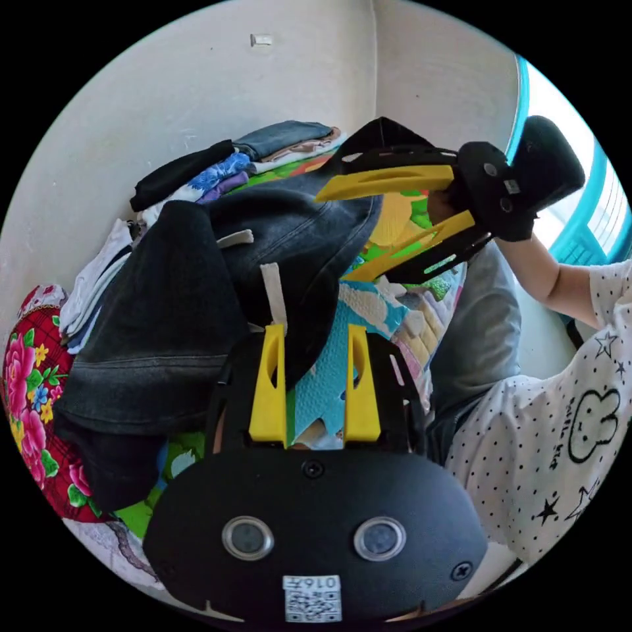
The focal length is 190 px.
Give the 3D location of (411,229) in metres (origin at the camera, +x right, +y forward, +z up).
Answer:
(0.180, 0.309, 0.180)

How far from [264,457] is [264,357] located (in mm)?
51

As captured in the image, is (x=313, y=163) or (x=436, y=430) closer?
(x=436, y=430)

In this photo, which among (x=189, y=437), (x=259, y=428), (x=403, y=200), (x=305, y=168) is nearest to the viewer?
(x=259, y=428)

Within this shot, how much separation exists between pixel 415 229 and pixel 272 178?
49.1cm

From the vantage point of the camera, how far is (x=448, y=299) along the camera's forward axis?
0.29 meters

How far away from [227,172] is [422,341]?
0.67m

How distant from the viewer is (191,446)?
184mm

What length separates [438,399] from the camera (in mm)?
438

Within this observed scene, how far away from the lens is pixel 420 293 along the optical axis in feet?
0.84

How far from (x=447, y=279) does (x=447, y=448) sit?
35.4cm

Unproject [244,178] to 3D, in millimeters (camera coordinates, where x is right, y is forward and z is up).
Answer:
(-243, 474, 473)

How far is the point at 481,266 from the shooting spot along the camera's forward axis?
33.0 centimetres

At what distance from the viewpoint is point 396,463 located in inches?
1.78

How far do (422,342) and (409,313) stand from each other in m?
0.05

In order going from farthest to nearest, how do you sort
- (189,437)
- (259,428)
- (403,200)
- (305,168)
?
(305,168) > (403,200) > (189,437) > (259,428)

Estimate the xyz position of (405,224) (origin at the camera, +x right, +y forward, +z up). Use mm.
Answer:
(173, 315, 194)

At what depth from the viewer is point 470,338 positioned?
366mm

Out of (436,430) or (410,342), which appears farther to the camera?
(436,430)

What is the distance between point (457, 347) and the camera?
1.304ft

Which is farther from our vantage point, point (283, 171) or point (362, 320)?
point (283, 171)

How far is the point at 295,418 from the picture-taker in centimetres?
20.3

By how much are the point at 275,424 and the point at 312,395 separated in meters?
0.16
